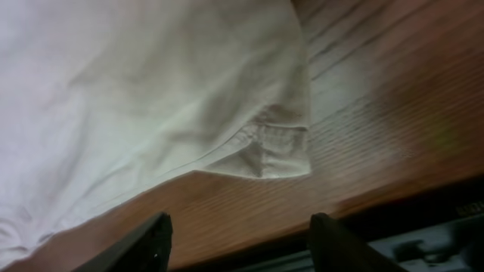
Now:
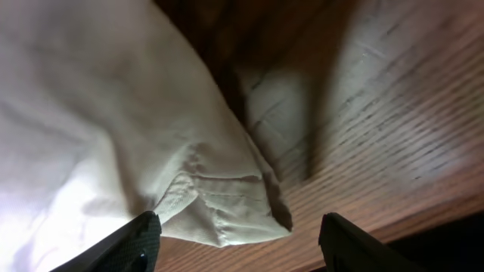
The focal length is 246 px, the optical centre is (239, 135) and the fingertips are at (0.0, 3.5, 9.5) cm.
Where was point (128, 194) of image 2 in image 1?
[208, 131]
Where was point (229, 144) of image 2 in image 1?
[296, 104]
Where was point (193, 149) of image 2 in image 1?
[267, 107]
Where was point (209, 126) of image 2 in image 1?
[284, 92]
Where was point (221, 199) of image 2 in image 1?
[277, 141]
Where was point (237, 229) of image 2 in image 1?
[277, 166]
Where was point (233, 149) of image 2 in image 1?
[297, 108]
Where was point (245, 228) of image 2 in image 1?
[283, 165]
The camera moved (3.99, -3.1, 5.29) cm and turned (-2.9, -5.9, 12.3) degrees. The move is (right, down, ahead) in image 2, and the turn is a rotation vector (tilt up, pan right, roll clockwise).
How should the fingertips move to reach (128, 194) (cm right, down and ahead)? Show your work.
In image 1: (208, 131)
Lens distortion: small
Corrected for the turn = (208, 131) rotated by (2.9, 5.9, -12.3) degrees = (232, 123)
Parallax in x = 232 − 128 = 104 px
Pixels from centre = 232 − 239 = -7 px
Depth = (focal length × move right − pixels from centre × move ahead) / parallax = (246 × 3.99 − (-7) × 5.29) / 104 = (981.54 − (-37.03)) / 104 = 1018.57 / 104 = 9.8 cm
Right of the camera = (x − centre x) × depth / focal length = (128 − 239) × 9.8 / 246 = -4.4 cm
Down from the camera = (y − centre y) × depth / focal length = (194 − 135) × 9.8 / 246 = 2.4 cm
Offset = (right, down, depth) − fingertips = (-4.4, 2.4, 9.8) − (0.0, 3.5, 9.5) = (-4.4, -1.1, 0.3) cm
Between the fingers? maybe
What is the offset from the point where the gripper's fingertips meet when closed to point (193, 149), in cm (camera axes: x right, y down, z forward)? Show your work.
In image 1: (267, 107)
Lens distortion: small
Corrected for the turn = (267, 107) rotated by (2.9, 5.9, -12.3) degrees = (285, 86)
Parallax in x = 285 − 193 = 92 px
Pixels from centre = 285 − 239 = 46 px
Depth = (focal length × move right − pixels from centre × move ahead) / parallax = (246 × 3.99 − 46 × 5.29) / 92 = (981.54 − 243.34) / 92 = 738.2 / 92 = 8.0 cm
Right of the camera = (x − centre x) × depth / focal length = (193 − 239) × 8.0 / 246 = -1.5 cm
Down from the camera = (y − centre y) × depth / focal length = (149 − 135) × 8.0 / 246 = 0.5 cm
Offset = (right, down, depth) − fingertips = (-1.5, 0.5, 8.0) − (0.0, 3.5, 9.5) = (-1.5, -3.0, -1.5) cm
Between the fingers? no
